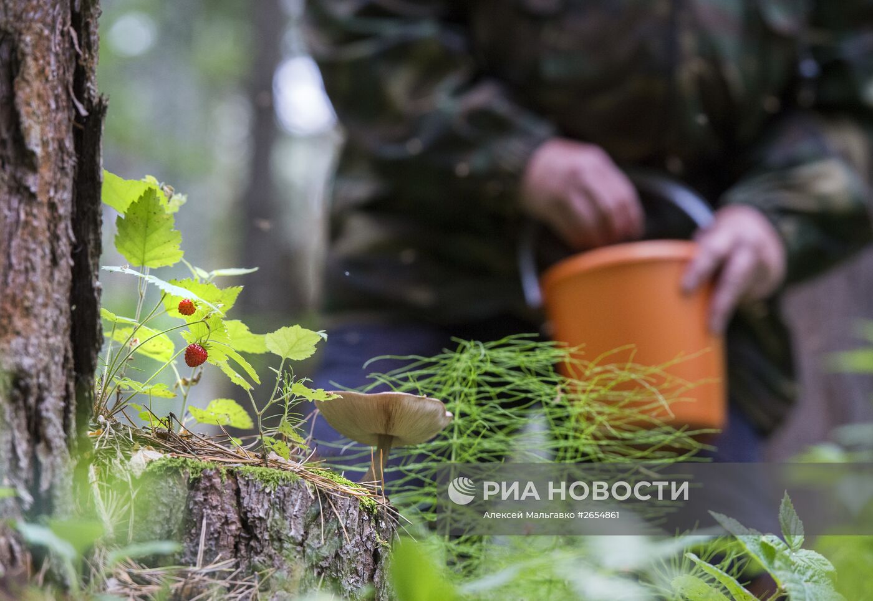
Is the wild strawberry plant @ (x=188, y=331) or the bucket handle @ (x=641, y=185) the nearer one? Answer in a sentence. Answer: The nearer to the camera, of the wild strawberry plant @ (x=188, y=331) and the bucket handle @ (x=641, y=185), is the wild strawberry plant.
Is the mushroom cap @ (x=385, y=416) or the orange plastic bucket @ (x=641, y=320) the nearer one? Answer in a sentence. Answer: The nearer to the camera, of the mushroom cap @ (x=385, y=416) and the orange plastic bucket @ (x=641, y=320), is the mushroom cap.
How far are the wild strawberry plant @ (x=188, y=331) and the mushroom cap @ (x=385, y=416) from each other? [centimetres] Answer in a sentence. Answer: The segment joining the wild strawberry plant @ (x=188, y=331) and the mushroom cap @ (x=385, y=416) has a length of 14.2 cm.
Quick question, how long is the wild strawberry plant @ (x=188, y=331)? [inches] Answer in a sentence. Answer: The real-world length of the wild strawberry plant @ (x=188, y=331) comes to approximately 8.7 in.
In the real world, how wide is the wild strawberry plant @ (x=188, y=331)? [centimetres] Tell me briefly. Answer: The wild strawberry plant @ (x=188, y=331) is roughly 13.3 cm across.
